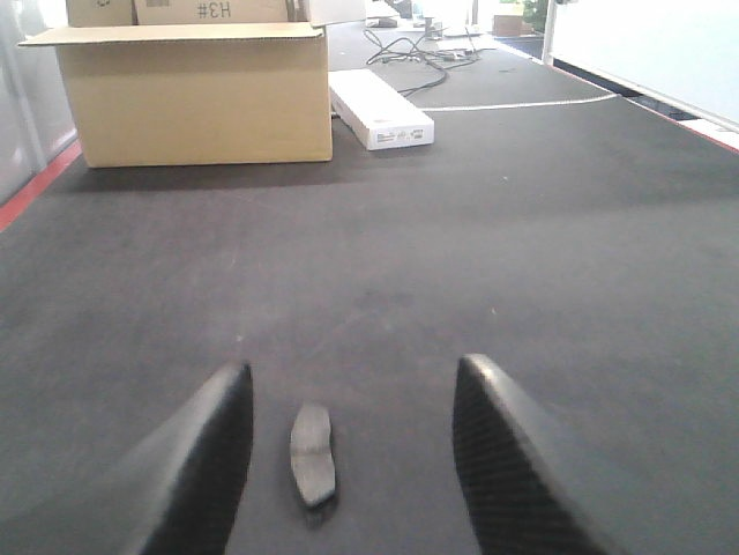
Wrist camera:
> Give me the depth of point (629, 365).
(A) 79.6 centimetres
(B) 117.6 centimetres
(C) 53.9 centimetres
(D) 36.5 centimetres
C
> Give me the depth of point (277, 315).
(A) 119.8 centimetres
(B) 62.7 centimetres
B
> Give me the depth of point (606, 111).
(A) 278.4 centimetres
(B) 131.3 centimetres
B
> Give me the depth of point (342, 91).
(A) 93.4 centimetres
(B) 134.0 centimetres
B
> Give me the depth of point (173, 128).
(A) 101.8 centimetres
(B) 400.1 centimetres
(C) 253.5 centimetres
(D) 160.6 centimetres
A
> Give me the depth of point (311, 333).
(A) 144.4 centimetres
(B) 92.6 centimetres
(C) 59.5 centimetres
C
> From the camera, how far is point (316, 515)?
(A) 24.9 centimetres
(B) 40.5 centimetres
B
